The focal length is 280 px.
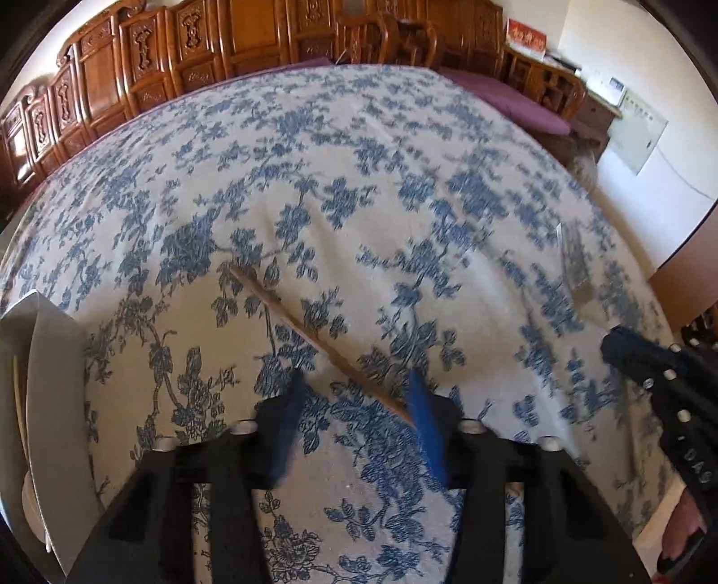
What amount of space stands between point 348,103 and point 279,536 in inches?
16.53

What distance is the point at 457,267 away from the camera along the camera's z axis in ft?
0.54

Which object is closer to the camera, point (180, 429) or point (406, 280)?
point (180, 429)

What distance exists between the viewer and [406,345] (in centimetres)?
14.0

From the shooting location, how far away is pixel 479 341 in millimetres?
142

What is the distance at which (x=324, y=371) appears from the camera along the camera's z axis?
13.2 cm

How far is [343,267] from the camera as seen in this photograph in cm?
16.1

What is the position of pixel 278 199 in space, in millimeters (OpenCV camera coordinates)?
(-60, -79, 189)

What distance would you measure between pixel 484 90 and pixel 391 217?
884mm

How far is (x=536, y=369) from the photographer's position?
5.30 inches

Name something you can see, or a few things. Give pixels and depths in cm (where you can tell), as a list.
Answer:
- fork [577, 265]: 12.5 cm
- container [50, 404]
- thin wooden chopstick [314, 337]: 14.0 cm
- blue-floral tablecloth [404, 180]: 20.5 cm

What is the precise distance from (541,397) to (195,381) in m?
0.19

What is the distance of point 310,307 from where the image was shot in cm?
14.8

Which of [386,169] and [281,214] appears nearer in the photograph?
[281,214]

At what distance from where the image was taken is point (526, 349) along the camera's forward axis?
0.462ft

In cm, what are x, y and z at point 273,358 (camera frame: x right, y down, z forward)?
(-4.3, 2.7, 13.4)

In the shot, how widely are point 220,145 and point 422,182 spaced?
215mm

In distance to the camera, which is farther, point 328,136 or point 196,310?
point 328,136
